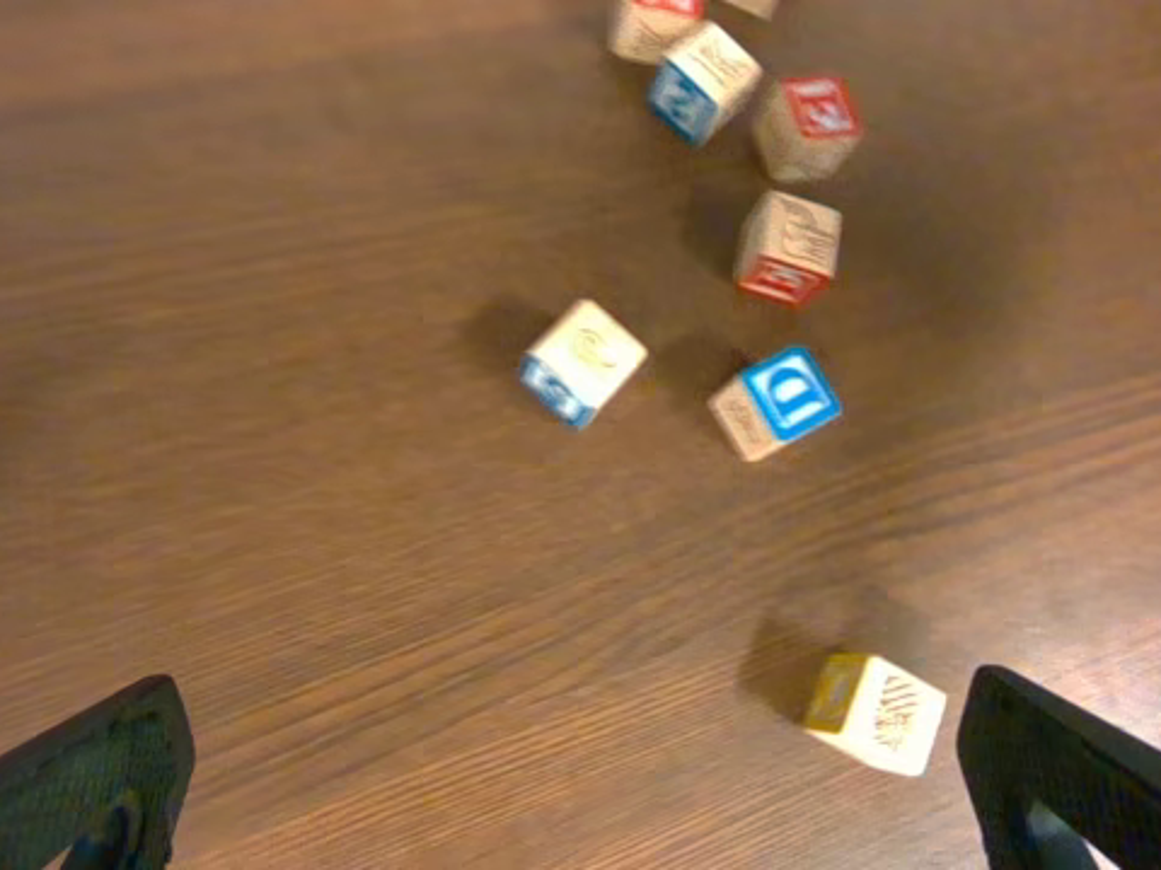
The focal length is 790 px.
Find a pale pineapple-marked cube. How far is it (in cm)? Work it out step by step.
Pixel: (806, 131)
Edges: (756, 144), (854, 111)
Apparent size = √((854 - 756)² + (144 - 111)²) = 103 px
Real size ≈ 4.3 cm
Distance = focal length · real size / apparent size = 790 · 4.3 / 103 = 33.0 cm
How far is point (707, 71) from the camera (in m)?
0.33
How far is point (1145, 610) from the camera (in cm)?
32.9
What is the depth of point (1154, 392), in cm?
36.1
